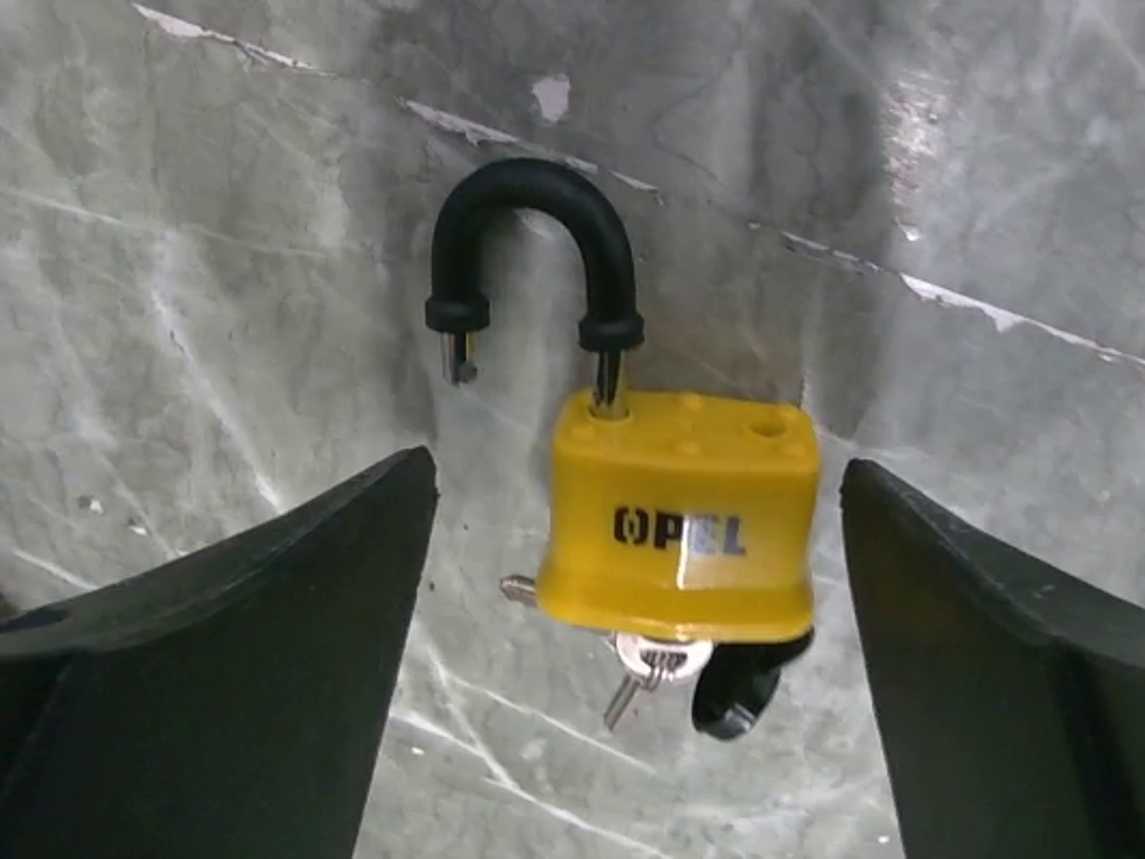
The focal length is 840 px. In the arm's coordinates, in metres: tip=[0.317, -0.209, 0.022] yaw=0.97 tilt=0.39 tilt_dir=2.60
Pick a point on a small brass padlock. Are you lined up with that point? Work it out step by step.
Small brass padlock: at (682, 492)
Going straight down, the gripper lands at: (638, 474)
Error right in the image ≈ 0.008 m
Error up in the image ≈ 0.006 m, after correcting for the viewing angle (in raw pixels, the point is below the landing spot)
Image right, in the arm's axes = (cos(yaw), sin(yaw)) = (cos(0.97), sin(0.97)) = (0.565, 0.825)
Image up, in the arm's axes = (-sin(yaw), cos(yaw)) = (-0.825, 0.565)
Move = error right × image right + error up × image up = 0.008 × (0.565, 0.825) + 0.006 × (-0.825, 0.565) = (0.000, 0.010) m
New position = tip + move = (0.317, -0.209) + (0.000, 0.010) = (0.317, -0.199) m
Length of the move = √(0.000² + 0.010²) = 0.010 m
Lined up (within 0.02 m)? 0.010 < 0.02, so yes
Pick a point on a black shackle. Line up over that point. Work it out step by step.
Black shackle: at (538, 185)
Going straight down, the gripper lands at: (638, 474)
Error right in the image ≈ -0.015 m
Error up in the image ≈ 0.050 m
Image right, in the arm's axes = (cos(yaw), sin(yaw)) = (cos(0.97), sin(0.97)) = (0.565, 0.825)
Image up, in the arm's axes = (-sin(yaw), cos(yaw)) = (-0.825, 0.565)
Move = error right × image right + error up × image up = -0.015 × (0.565, 0.825) + 0.050 × (-0.825, 0.565) = (-0.050, 0.016) m
New position = tip + move = (0.317, -0.209) + (-0.050, 0.016) = (0.267, -0.193) m
Length of the move = √((-0.050)² + 0.016²) = 0.052 m
Lined up before the move (within 0.02 m)? 0.052 ≥ 0.02, so no
